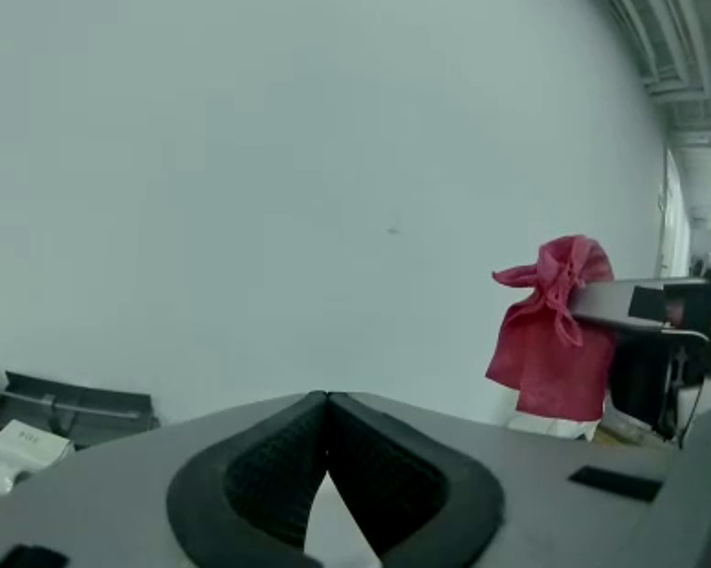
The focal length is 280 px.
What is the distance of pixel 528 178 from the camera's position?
67.2cm

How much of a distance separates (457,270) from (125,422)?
2.318 feet

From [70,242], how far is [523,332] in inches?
22.49

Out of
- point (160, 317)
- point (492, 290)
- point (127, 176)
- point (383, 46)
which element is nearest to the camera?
point (127, 176)

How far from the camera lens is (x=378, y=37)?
419 millimetres

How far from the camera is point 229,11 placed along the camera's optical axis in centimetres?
30.2

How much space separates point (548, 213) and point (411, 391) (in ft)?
2.128

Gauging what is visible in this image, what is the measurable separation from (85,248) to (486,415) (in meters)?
1.052

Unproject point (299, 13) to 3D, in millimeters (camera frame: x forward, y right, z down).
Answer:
(349, -86, -474)

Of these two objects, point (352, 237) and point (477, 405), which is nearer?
point (352, 237)

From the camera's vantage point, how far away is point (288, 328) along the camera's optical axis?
47.2 centimetres

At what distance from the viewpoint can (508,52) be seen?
0.569m

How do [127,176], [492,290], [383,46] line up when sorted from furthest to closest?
[492,290]
[383,46]
[127,176]

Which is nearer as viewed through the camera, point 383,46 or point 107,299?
point 107,299

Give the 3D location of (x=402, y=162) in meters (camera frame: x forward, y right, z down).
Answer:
(0.498, 0.093, -0.231)

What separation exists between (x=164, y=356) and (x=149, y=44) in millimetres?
512

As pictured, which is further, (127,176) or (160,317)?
(160,317)

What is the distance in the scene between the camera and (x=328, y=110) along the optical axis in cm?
41.7

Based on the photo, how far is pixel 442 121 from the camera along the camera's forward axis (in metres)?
0.519

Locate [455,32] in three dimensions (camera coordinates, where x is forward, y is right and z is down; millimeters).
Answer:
(487, 253, -580)

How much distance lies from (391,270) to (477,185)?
294mm

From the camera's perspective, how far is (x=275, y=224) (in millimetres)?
426

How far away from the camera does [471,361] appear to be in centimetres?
70.3
